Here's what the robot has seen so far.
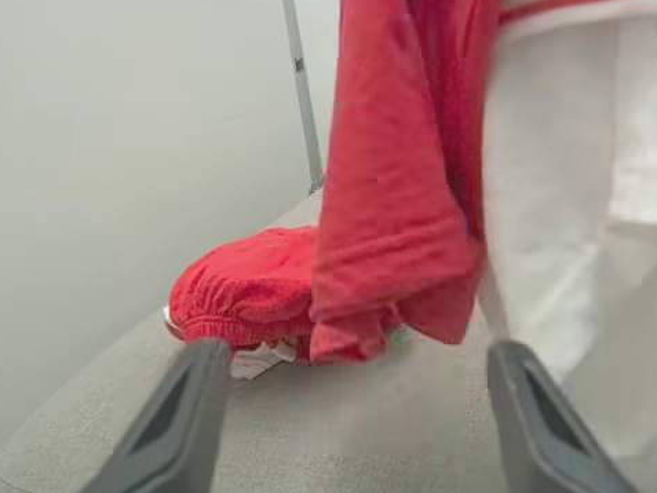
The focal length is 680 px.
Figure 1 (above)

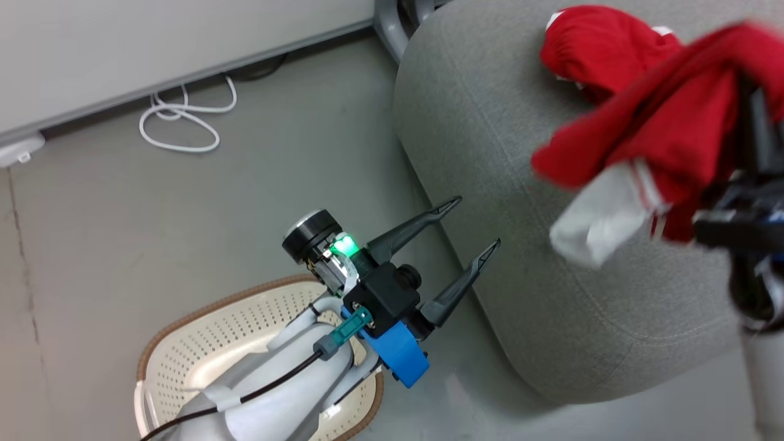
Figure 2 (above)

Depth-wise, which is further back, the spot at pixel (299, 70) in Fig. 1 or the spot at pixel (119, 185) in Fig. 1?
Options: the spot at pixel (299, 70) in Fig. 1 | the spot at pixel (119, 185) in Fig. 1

the spot at pixel (299, 70) in Fig. 1

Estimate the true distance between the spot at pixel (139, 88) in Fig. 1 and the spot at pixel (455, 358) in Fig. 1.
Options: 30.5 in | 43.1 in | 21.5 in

30.5 in

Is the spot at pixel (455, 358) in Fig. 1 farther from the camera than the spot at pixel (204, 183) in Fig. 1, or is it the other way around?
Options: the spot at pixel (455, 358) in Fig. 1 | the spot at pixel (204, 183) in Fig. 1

the spot at pixel (204, 183) in Fig. 1

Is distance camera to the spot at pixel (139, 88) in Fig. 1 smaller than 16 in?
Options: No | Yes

No

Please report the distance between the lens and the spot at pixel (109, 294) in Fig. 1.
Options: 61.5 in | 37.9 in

37.9 in

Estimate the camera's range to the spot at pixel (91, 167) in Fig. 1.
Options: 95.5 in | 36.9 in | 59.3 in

36.9 in

